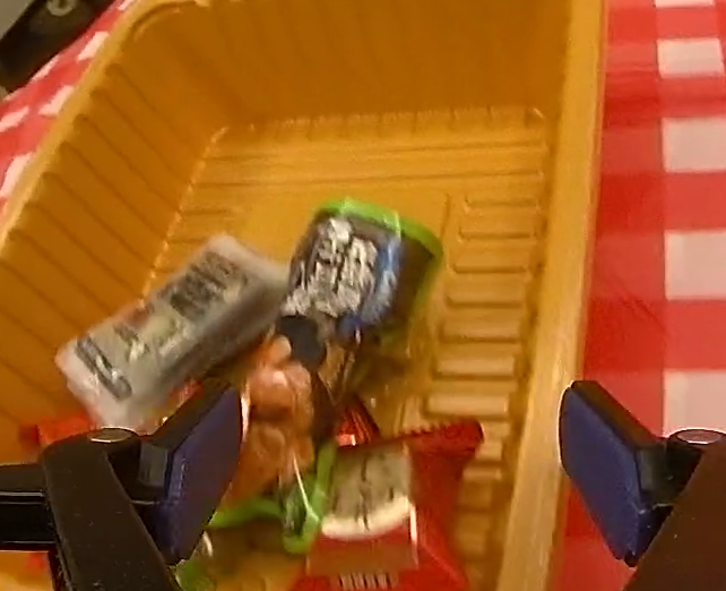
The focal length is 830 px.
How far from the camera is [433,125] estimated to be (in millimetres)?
350

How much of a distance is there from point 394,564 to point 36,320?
166mm

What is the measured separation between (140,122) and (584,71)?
0.644 feet

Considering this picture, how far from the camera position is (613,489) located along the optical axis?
10.2 centimetres

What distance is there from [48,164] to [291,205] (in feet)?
0.33

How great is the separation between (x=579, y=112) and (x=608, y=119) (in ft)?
0.30

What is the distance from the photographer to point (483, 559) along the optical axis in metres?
0.23

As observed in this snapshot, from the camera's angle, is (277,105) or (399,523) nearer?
(399,523)

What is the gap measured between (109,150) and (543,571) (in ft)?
0.82

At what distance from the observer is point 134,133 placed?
350mm

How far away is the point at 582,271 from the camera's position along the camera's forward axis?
206 millimetres

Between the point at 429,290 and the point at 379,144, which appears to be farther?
the point at 379,144

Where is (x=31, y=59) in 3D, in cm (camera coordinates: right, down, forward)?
(-90.6, -61.6, 210.1)

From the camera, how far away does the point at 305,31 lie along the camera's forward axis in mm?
348

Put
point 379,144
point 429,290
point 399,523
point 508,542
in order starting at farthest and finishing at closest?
1. point 379,144
2. point 429,290
3. point 399,523
4. point 508,542

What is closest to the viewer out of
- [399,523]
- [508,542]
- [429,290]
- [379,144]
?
[508,542]

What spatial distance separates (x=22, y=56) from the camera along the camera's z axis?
6.938 ft

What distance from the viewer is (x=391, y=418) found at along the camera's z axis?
275 mm

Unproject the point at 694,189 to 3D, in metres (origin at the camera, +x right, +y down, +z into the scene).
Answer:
(0.121, -0.037, 0.291)

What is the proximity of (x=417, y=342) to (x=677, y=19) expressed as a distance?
0.634 feet

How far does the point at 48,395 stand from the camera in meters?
0.30

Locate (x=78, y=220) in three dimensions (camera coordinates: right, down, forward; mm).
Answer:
(-113, -28, 322)

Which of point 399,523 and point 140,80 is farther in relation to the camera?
point 140,80
